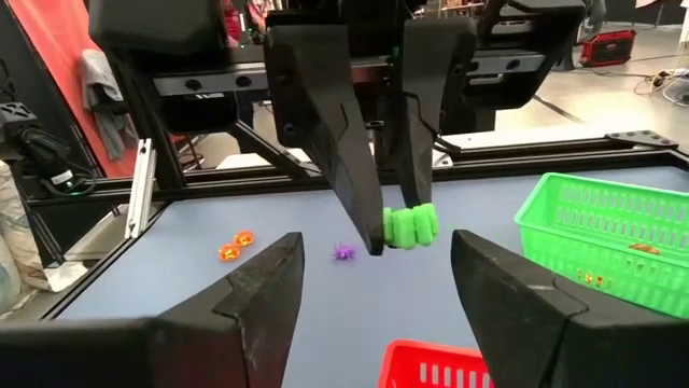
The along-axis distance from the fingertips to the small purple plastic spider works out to 25 cm.
